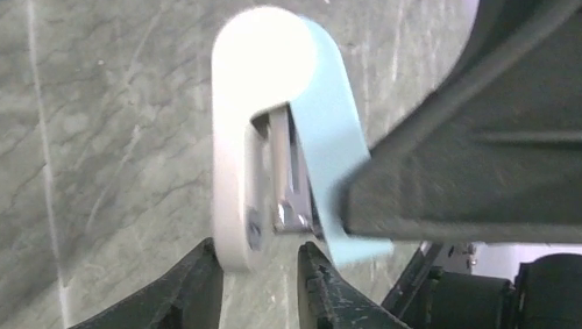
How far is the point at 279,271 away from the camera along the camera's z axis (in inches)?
10.65

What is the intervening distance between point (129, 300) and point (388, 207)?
5.8 cm

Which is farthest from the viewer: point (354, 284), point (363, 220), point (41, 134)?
point (354, 284)

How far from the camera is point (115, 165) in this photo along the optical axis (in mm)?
192

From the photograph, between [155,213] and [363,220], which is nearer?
[363,220]

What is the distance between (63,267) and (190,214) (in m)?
0.06

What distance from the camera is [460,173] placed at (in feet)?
0.38

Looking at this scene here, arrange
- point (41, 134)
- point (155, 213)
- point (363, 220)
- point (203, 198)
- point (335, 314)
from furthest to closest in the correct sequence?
point (203, 198) > point (155, 213) > point (41, 134) > point (363, 220) > point (335, 314)

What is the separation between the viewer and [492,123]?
11.7 cm

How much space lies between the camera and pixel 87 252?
181mm

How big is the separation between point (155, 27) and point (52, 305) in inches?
4.56

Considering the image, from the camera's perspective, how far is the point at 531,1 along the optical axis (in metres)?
0.16

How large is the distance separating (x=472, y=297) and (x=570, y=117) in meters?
0.29

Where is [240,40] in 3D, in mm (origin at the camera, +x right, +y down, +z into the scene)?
(-13, -31, 128)

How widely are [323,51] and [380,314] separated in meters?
0.07

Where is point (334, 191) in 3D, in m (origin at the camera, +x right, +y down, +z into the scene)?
(0.011, 0.007, 0.122)

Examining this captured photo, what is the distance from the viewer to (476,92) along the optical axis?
11.7 centimetres

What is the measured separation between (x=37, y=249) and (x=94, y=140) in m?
0.04

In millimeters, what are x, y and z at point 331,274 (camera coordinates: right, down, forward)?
(9, 25, 114)

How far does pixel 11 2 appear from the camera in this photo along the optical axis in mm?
163

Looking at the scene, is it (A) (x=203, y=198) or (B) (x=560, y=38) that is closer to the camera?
(B) (x=560, y=38)

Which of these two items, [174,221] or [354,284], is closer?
[174,221]

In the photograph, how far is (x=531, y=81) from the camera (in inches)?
4.70
